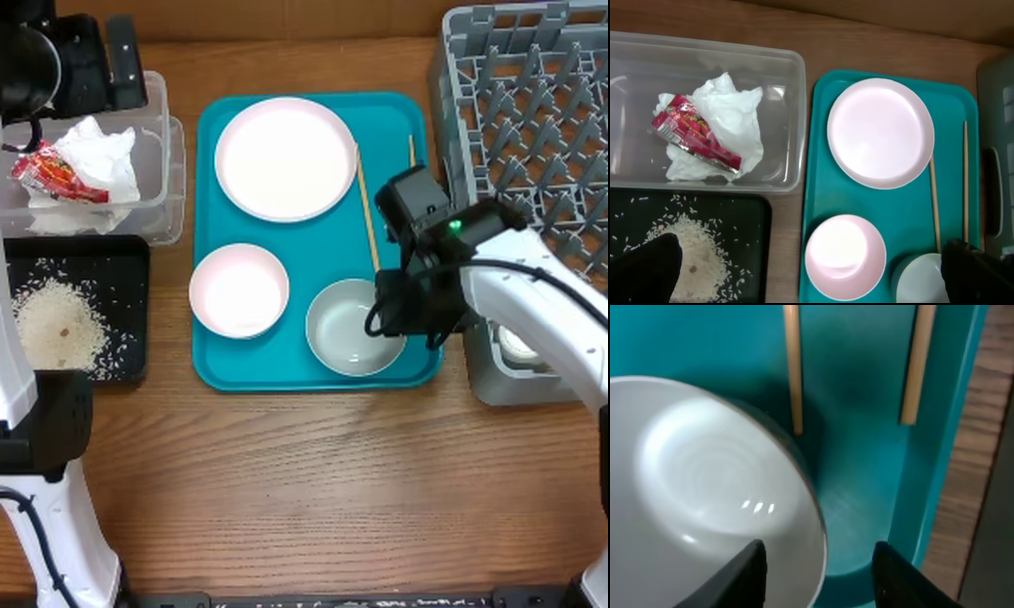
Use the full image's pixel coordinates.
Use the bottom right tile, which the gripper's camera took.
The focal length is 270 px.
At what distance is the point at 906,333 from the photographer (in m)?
0.114

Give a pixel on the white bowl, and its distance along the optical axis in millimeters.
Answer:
(678, 490), 149 millimeters

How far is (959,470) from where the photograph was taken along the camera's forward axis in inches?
5.22

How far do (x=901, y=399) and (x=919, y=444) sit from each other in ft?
0.073

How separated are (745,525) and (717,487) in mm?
27

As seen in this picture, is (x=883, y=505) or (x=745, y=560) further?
(x=883, y=505)

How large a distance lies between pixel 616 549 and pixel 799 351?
12.9cm

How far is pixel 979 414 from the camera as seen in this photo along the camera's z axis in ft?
0.401

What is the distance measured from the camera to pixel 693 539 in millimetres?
156

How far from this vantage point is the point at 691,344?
0.418 feet

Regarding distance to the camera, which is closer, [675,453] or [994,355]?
[994,355]

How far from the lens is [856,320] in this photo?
11.5 cm

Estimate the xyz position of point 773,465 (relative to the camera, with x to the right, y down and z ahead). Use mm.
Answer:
(-19, 4, 136)

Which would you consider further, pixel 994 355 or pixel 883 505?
pixel 883 505

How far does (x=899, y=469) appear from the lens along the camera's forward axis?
13.4 cm

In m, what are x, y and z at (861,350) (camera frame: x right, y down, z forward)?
(0.022, -0.046, 0.119)

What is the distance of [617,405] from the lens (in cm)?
10.2

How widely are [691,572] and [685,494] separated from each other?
0.138 feet
